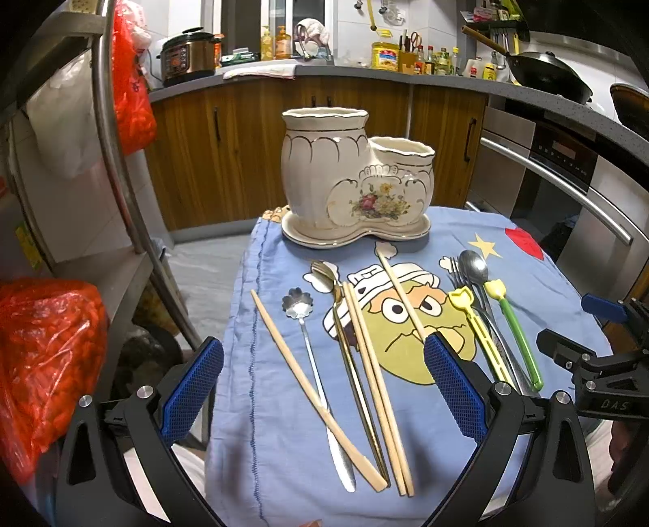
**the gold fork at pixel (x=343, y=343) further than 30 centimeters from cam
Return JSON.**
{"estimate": false}

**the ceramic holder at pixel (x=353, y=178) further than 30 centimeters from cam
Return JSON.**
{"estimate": false}

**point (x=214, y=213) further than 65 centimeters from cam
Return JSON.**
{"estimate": true}

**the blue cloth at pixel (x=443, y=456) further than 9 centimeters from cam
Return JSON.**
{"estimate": true}

